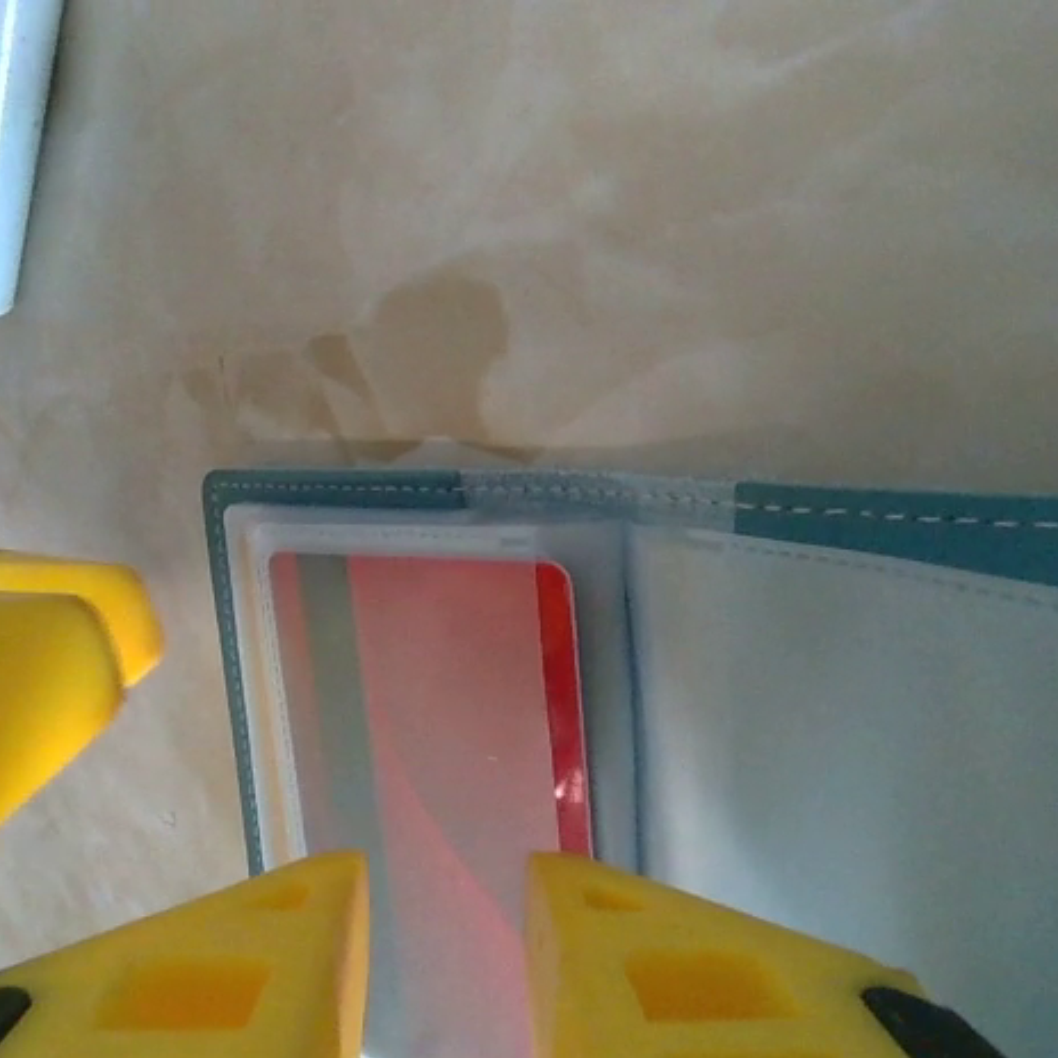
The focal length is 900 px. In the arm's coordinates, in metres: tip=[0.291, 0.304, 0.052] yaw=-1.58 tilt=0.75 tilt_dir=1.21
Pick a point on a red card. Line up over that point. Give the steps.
Red card: pixel (454, 682)
Spot straight below the gripper: (595, 798)
Error right in the image ≈ -0.021 m
Error up in the image ≈ 0.012 m
Image right, in the arm's axes = (cos(yaw), sin(yaw)) = (cos(-1.58), sin(-1.58)) = (-0.009, -1.000)
Image up, in the arm's axes = (-sin(yaw), cos(yaw)) = (1.000, -0.009)
Move = error right × image right + error up × image up = -0.021 × (-0.009, -1.000) + 0.012 × (1.000, -0.009) = (0.012, 0.021) m
Goal = tip + move = (0.291, 0.304) + (0.012, 0.021) = (0.303, 0.325) m
Length of the move = √(0.012² + 0.021²) = 0.024 m
Lined up to begin with (within 0.02 m)? 0.024 ≥ 0.02, so no
